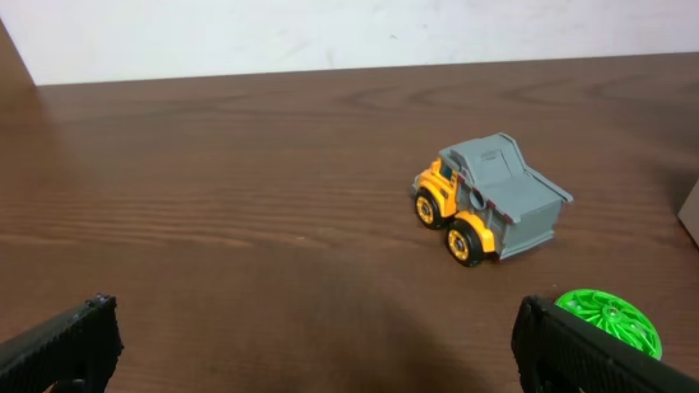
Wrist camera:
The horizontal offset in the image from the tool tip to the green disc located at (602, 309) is 16.8 cm to the right.
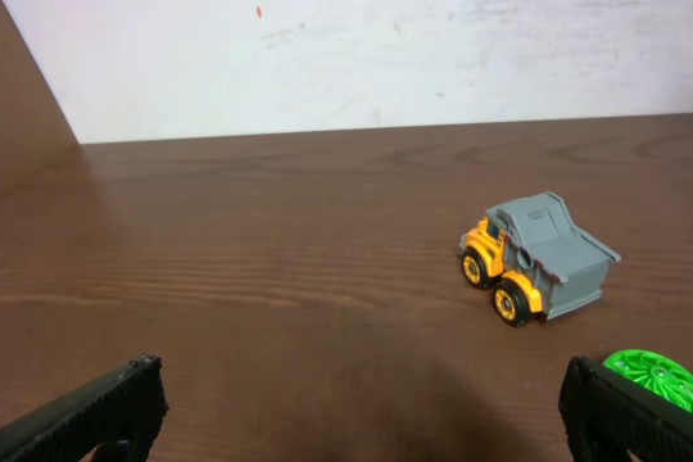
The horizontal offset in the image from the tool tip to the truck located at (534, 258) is 11.5 cm to the right.
